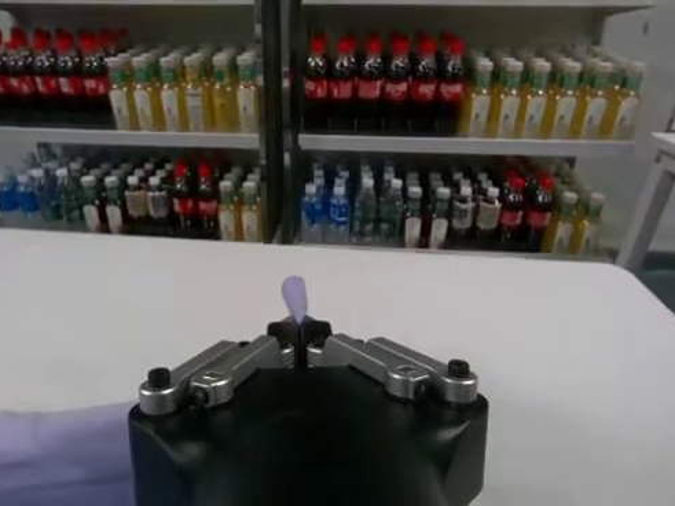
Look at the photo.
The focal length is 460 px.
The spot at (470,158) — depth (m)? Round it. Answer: 1.5
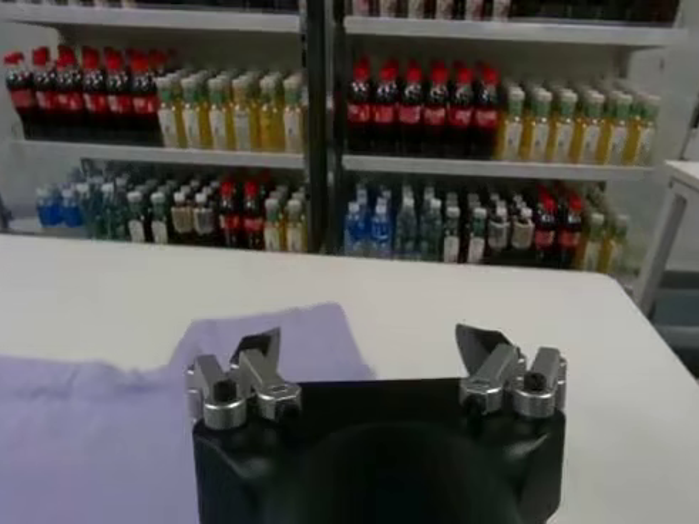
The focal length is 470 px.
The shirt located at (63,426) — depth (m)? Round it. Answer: 0.4
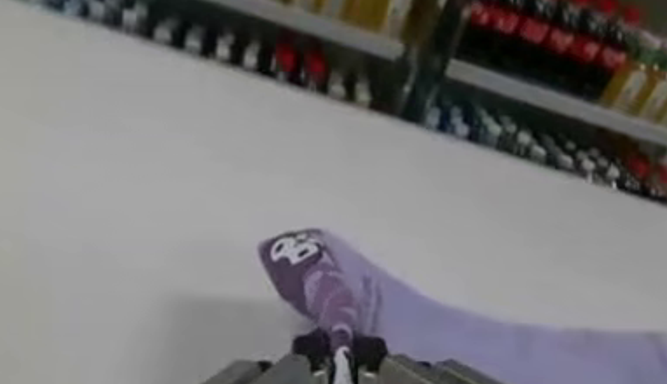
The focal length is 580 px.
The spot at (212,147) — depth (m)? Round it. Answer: 0.4
